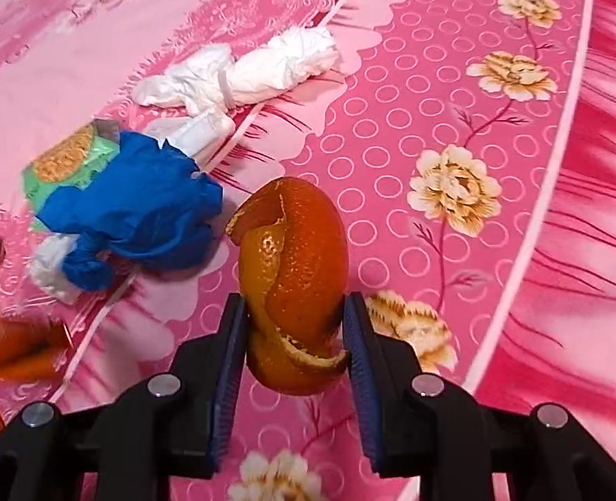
How distant is the blue bag at (142, 204) from the green packet at (66, 163) in meters? Digits only.
0.077
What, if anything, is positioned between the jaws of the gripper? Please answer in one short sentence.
A curled piece of orange peel is positioned between the jaws of the gripper.
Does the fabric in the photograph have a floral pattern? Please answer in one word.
Yes
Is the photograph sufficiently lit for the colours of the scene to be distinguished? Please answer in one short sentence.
Yes, the scene is lit well enough for its colours to be clearly distinguished.
